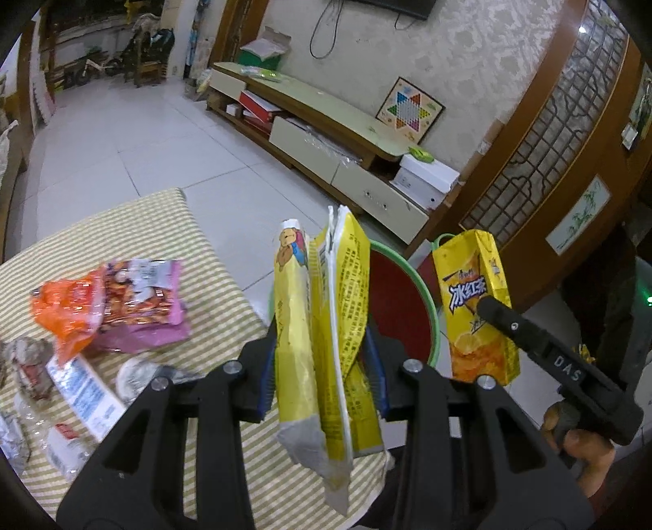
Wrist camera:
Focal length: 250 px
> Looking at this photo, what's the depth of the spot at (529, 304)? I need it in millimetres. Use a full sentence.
Along the camera's viewing axis, the spot at (529, 304) is 1113 millimeters out.
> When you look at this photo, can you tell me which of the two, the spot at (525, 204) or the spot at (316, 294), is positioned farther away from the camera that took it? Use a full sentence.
Given the spot at (525, 204) and the spot at (316, 294), the farther one from the lens is the spot at (525, 204).
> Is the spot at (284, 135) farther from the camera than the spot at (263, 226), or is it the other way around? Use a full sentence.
Out of the spot at (284, 135) and the spot at (263, 226), the one further from the camera is the spot at (284, 135).
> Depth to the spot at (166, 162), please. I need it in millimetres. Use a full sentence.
Relative to the camera, the spot at (166, 162) sits at a depth of 1058 millimeters.
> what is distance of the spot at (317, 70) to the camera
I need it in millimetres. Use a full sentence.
The range from the camera to the spot at (317, 70) is 1307 millimeters.
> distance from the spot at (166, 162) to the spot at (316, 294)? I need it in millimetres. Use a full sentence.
The distance separating the spot at (166, 162) and the spot at (316, 294) is roughly 1360 millimeters.
